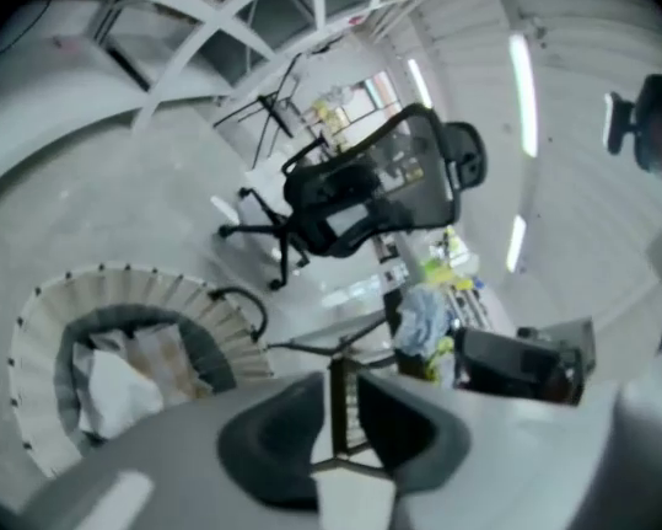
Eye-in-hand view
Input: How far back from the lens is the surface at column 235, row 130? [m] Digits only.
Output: 1.25
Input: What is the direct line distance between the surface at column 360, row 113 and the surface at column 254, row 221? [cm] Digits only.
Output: 485
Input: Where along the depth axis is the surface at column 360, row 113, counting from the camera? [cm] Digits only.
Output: 406
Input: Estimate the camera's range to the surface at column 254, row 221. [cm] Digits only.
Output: 108
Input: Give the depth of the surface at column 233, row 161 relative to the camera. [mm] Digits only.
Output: 1112
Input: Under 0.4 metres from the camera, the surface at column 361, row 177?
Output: no
